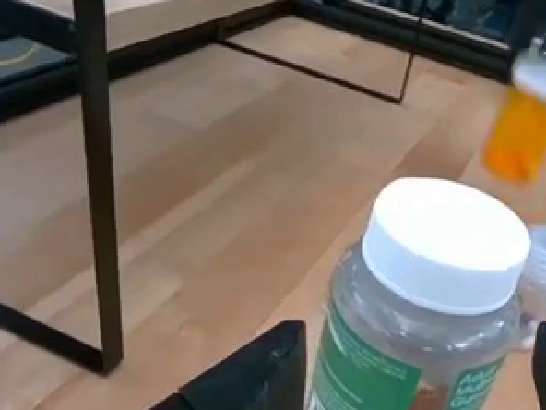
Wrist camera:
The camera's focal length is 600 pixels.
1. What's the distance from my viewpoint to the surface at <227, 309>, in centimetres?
30 cm
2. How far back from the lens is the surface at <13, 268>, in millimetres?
304 mm
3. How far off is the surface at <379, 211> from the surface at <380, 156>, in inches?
11 in
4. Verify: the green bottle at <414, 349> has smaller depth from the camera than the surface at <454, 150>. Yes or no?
yes
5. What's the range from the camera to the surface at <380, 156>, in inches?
18 in
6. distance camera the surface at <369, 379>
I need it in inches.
7 in
